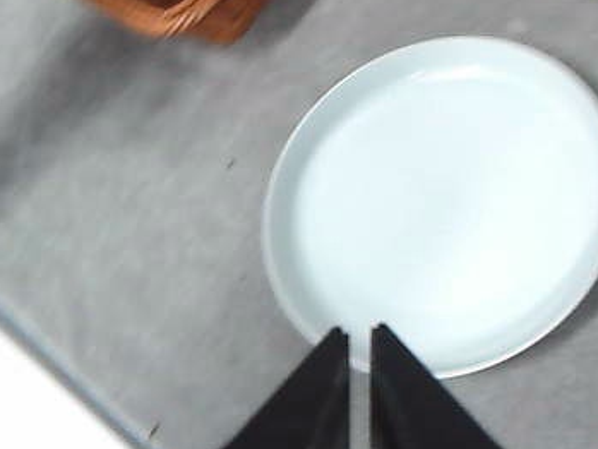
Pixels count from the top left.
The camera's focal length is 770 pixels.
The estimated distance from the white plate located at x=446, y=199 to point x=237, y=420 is 15.5 cm.
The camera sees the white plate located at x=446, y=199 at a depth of 39.2 cm.
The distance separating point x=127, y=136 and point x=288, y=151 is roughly 14.3 cm.
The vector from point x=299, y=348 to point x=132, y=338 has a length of 10.8 cm.
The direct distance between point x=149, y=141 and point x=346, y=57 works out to 14.4 cm.
